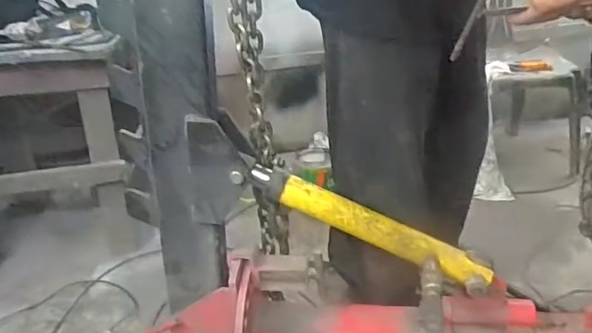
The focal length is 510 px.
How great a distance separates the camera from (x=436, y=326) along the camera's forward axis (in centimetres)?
77.2

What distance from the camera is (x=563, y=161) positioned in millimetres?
2038

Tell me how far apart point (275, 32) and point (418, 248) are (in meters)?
1.099

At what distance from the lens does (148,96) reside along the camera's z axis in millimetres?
838

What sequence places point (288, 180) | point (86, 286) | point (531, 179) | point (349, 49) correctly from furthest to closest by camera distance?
1. point (531, 179)
2. point (86, 286)
3. point (288, 180)
4. point (349, 49)

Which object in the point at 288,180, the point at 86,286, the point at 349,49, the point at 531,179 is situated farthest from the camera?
the point at 531,179

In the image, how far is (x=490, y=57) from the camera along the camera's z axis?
2.037 m

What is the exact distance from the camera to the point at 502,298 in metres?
0.946

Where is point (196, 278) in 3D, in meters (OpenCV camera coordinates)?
(-0.199, 0.224, 1.022)

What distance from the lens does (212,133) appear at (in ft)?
2.736

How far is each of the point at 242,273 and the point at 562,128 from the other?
1586 millimetres

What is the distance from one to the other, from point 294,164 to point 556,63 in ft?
3.318

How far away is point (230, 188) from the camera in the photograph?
2.960 ft

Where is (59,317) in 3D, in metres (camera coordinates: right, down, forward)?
(-0.635, 0.406, 1.374)

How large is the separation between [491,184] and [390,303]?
97.6cm

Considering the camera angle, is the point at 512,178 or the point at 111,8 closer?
the point at 111,8

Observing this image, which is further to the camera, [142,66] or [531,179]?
[531,179]

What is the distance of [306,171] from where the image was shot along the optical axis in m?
1.614

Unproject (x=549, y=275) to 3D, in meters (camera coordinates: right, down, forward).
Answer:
(0.672, 0.288, 1.355)

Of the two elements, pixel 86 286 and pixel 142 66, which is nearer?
pixel 142 66

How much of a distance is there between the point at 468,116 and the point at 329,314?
54.2cm

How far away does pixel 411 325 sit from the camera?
101.4 cm

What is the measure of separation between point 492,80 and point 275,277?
1.105 m
